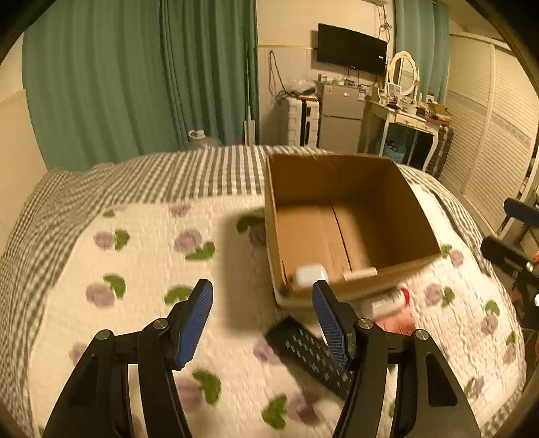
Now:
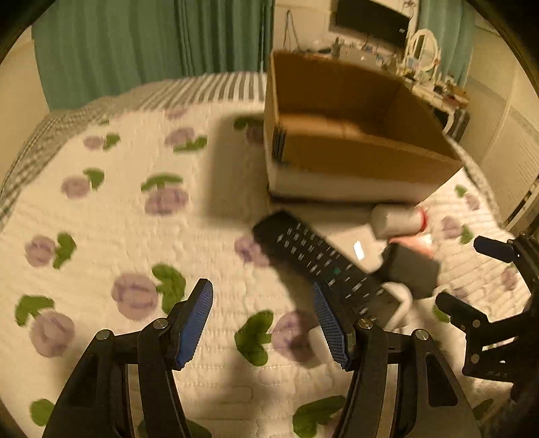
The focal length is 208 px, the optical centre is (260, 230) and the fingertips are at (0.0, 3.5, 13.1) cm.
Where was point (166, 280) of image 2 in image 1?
[205, 381]
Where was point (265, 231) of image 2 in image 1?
[276, 338]
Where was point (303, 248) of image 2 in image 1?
[306, 352]
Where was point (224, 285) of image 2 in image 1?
[250, 381]
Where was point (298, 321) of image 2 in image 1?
[305, 398]
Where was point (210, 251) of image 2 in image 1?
[235, 356]
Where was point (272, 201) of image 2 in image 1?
[278, 309]
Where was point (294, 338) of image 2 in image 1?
[302, 408]
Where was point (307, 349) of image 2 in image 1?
[313, 415]
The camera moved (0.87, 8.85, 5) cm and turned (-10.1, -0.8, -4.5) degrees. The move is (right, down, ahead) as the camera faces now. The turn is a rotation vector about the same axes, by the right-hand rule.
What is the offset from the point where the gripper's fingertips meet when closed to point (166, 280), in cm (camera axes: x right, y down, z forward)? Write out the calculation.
In image 1: (205, 381)
Lens distortion: too large to triangulate
Estimated depth ≈ 16.5 cm
Right of the camera ≈ -8.2 cm
Down from the camera ≈ 4.4 cm
Offset = (right, down, depth) - fingertips = (-8.2, 4.4, 16.5) - (0.0, 3.5, 13.1) = (-8.2, 0.9, 3.4) cm
Between the fingers? no
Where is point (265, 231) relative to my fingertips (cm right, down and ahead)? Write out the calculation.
In image 1: (276, 338)
Lens distortion: too large to triangulate
Estimated depth ≈ 19.5 cm
Right of the camera = (x - centre x) * depth / focal length = (265 - 260) * 19.5 / 208 = 0.5 cm
Down from the camera = (y - centre y) * depth / focal length = (231 - 230) * 19.5 / 208 = 0.1 cm
Offset = (right, down, depth) - fingertips = (0.5, 0.1, 19.5) - (0.0, 3.5, 13.1) = (0.5, -3.4, 6.4) cm
Between the fingers? no
